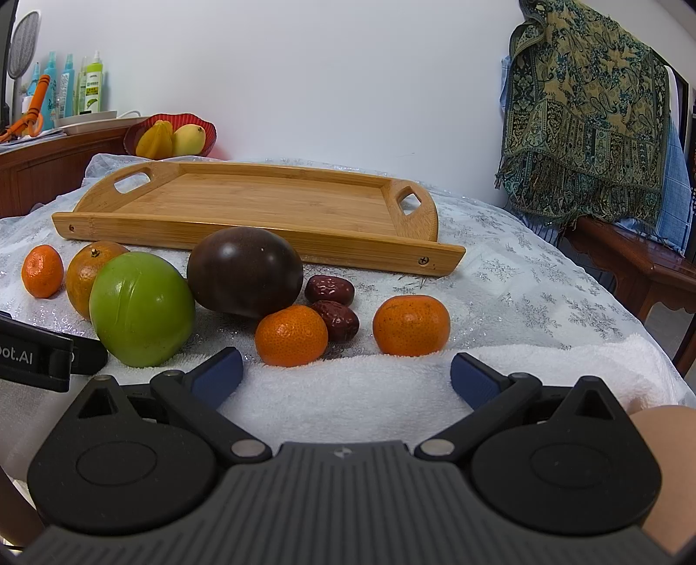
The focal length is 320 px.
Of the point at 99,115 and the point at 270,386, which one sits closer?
the point at 270,386

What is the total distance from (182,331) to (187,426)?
8.8cm

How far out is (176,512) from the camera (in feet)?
0.118

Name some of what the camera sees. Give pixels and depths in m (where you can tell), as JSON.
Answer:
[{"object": "wooden bench", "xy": [631, 261]}, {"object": "green fruit", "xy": [142, 309], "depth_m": 0.124}, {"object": "patterned cloth", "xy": [583, 122], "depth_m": 0.582}, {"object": "small mandarin", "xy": [42, 270]}, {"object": "dark purple fruit", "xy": [244, 272], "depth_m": 0.150}, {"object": "bamboo tray", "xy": [261, 204], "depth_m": 0.335}]

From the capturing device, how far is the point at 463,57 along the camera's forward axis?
24.94 inches

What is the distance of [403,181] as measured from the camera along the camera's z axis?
40.5 cm

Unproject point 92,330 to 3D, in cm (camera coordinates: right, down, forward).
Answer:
(-15.3, 3.2, 15.1)

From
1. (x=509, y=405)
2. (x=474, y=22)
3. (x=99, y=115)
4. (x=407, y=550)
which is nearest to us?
(x=407, y=550)

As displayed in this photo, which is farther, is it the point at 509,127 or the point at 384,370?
the point at 509,127

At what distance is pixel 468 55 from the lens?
2.068 ft

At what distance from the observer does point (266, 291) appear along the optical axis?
0.511ft

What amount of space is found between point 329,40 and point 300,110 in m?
0.198

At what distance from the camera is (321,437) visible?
11.3 centimetres

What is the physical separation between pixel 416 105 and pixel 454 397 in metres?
0.751

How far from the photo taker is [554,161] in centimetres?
60.1

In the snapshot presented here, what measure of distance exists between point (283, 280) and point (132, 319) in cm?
7.7

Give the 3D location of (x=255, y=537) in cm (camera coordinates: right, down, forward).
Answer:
(-1.3, 3.8, 3.4)

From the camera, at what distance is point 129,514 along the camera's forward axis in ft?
0.105
